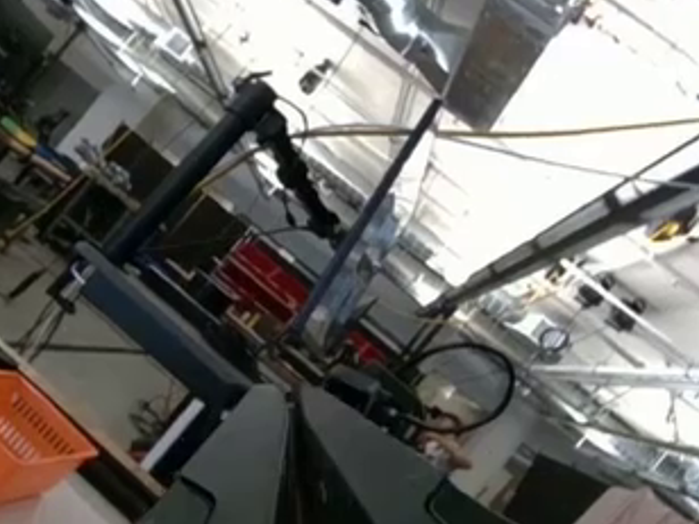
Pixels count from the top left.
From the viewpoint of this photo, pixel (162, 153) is 4.23 m away.
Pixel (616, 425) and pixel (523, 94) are 1.93 m apart.
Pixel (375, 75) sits 4.11 m from the camera.
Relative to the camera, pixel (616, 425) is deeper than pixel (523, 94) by 0.66 m.
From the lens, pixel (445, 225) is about 4.54 m away.
